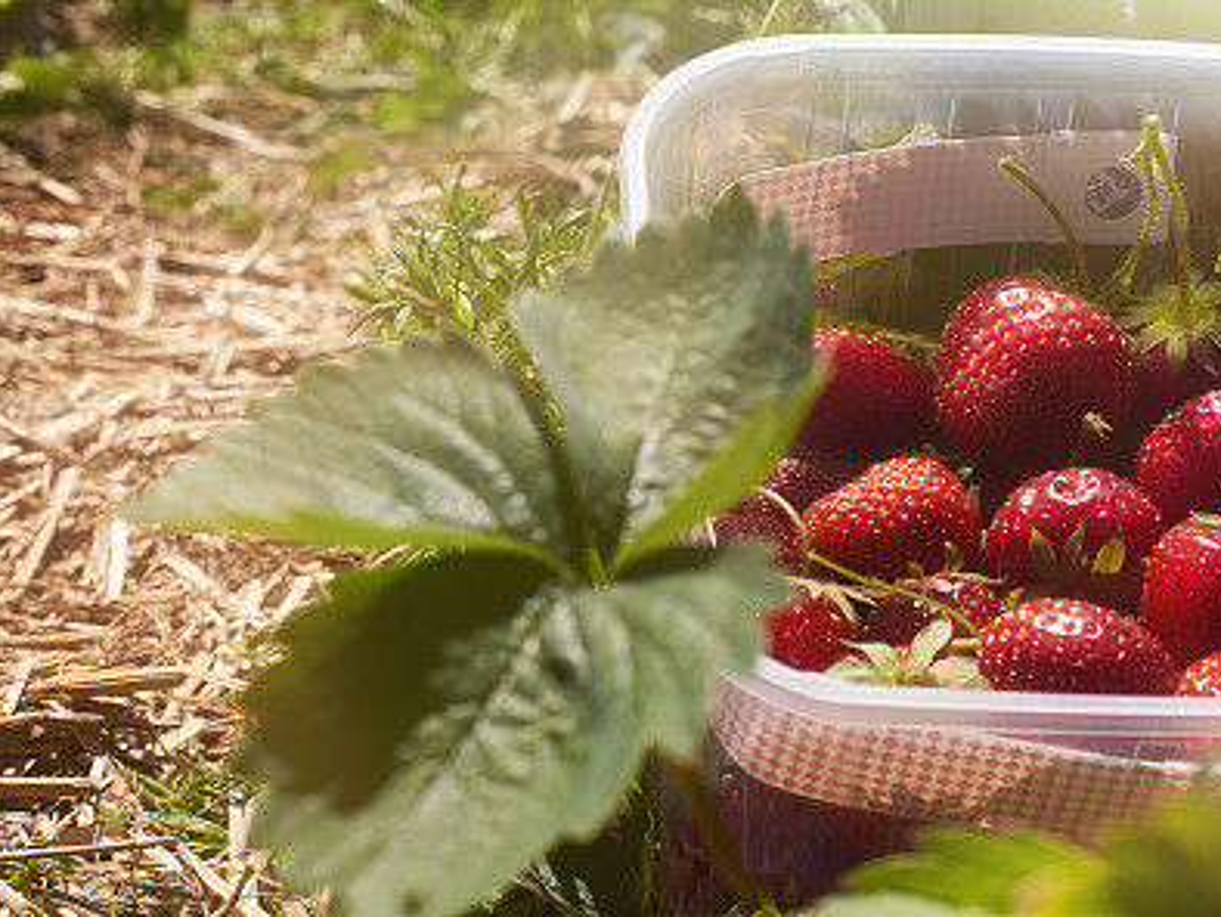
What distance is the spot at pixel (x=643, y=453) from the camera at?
About 29.3 cm.
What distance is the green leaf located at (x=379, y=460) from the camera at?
About 29.4 cm.
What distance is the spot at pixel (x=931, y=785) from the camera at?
About 33.6 cm.
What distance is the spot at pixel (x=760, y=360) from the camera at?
About 29.2 cm.
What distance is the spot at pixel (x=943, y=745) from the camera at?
About 33.0 cm.
